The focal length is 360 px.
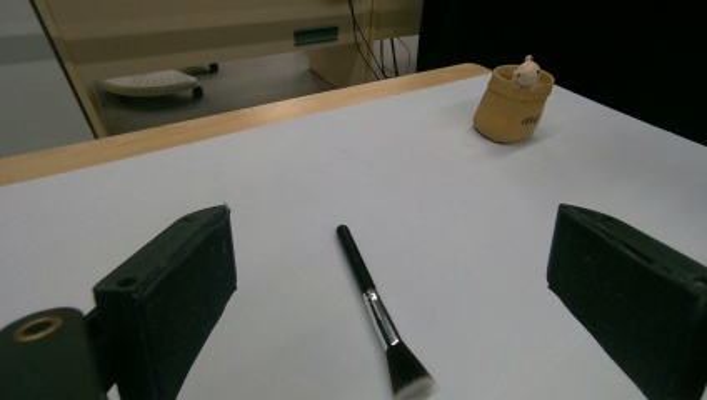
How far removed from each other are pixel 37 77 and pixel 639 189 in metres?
1.517

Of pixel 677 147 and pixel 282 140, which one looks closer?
pixel 282 140

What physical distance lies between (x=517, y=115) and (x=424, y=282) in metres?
0.266

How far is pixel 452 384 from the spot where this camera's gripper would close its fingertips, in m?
0.167

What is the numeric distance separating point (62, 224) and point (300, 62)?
220.3 cm

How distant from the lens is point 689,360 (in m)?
0.062

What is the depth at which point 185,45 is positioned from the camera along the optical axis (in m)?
1.307

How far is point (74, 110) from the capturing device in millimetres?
1208

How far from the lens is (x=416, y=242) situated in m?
0.322

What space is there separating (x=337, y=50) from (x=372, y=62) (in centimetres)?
25.0

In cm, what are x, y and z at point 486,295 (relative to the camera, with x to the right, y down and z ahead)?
(10.3, 7.5, 28.2)

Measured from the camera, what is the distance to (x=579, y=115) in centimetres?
54.2

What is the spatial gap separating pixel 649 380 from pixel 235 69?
93.95 inches

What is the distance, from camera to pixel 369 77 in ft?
5.959

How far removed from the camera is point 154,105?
1763 millimetres

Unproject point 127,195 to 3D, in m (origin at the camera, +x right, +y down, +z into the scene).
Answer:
(-0.218, -0.004, 0.346)

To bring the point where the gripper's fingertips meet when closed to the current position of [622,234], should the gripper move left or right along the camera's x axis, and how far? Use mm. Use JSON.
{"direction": "right", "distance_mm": 46}

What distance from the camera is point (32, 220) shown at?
0.315 metres

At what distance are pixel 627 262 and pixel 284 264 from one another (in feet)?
0.834

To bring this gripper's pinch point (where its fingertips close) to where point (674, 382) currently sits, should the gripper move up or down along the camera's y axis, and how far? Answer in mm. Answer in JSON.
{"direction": "down", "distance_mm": 24}

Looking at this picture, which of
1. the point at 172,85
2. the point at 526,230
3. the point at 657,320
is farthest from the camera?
the point at 172,85

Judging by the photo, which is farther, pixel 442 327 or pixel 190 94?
pixel 190 94

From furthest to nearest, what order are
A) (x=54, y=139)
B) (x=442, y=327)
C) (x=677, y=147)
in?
(x=54, y=139)
(x=677, y=147)
(x=442, y=327)

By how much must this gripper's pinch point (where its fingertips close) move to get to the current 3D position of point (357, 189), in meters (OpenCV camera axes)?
(-0.006, -0.018, 0.263)

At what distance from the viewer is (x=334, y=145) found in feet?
1.437

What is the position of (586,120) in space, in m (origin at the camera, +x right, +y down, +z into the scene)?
(0.342, -0.116, 0.530)

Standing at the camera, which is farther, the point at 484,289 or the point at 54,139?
the point at 54,139
